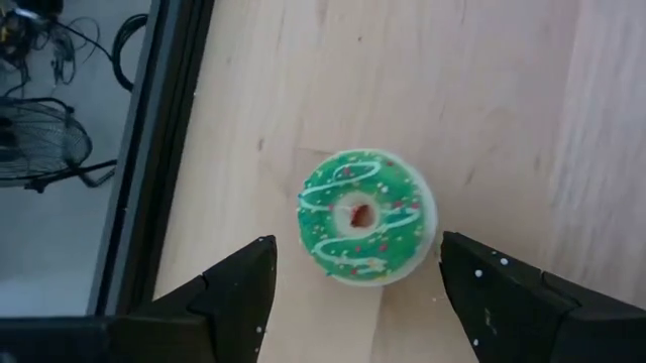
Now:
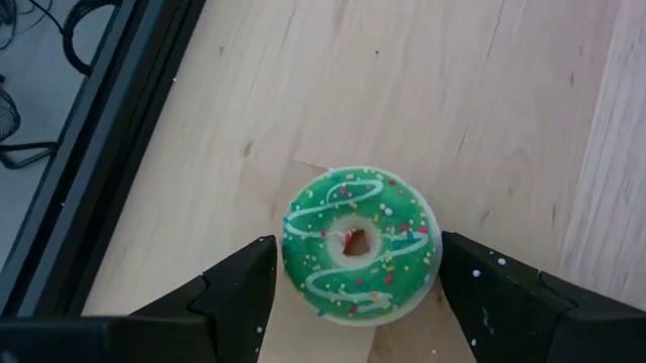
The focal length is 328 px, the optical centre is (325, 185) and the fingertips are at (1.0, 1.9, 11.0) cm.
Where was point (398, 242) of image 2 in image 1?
[392, 217]
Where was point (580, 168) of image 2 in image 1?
[560, 119]
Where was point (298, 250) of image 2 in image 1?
[309, 221]
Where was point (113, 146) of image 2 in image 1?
[155, 158]
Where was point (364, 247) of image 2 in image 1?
[369, 219]
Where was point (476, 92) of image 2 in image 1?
[454, 61]
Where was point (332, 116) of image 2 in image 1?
[327, 104]
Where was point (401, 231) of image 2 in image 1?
[395, 207]
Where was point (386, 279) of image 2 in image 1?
[381, 248]
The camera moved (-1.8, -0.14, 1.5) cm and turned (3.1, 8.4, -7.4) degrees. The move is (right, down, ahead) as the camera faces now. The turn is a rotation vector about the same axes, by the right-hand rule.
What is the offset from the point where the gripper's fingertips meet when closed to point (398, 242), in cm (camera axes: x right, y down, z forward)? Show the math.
In image 1: (392, 217)
Lens distortion: small
With the camera's turn undone = (392, 217) rotated by (-3.1, -8.4, 7.4) degrees = (338, 239)
Parallax in x = 338 - 398 = -60 px
Pixels from centre = 338 - 325 = 13 px
Depth = (focal length * move right - pixels from centre * move ahead) / parallax = (328 * (-1.8) - 13 * 1.5) / (-60) = (-590.4 - 19.5) / (-60) = -609.9 / (-60) = 10.2 cm
Right of the camera = (x - centre x) * depth / focal length = (398 - 325) * 10.2 / 328 = 2.3 cm
Down from the camera = (y - centre y) * depth / focal length = (242 - 185) * 10.2 / 328 = 1.8 cm
From the fingertips = (right, down, depth) - fingertips = (2.3, 1.8, 10.2) - (1.0, 1.9, 11.0) = (1.3, -0.1, -0.8) cm
Between the fingers? yes
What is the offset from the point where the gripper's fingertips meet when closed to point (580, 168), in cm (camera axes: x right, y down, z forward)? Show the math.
In image 1: (560, 119)
Lens distortion: small
With the camera's turn undone = (560, 119) rotated by (-3.1, -8.4, 7.4) degrees = (497, 167)
Parallax in x = 497 - 580 = -83 px
Pixels from centre = 497 - 325 = 172 px
Depth = (focal length * move right - pixels from centre * move ahead) / parallax = (328 * (-1.8) - 172 * 1.5) / (-83) = (-590.4 - 258) / (-83) = -848.4 / (-83) = 10.2 cm
Right of the camera ≈ 8.1 cm
Down from the camera ≈ -0.5 cm
From the fingertips = (right, down, depth) - fingertips = (8.1, -0.5, 10.2) - (1.0, 1.9, 11.0) = (7.1, -2.4, -0.8) cm
Between the fingers? no
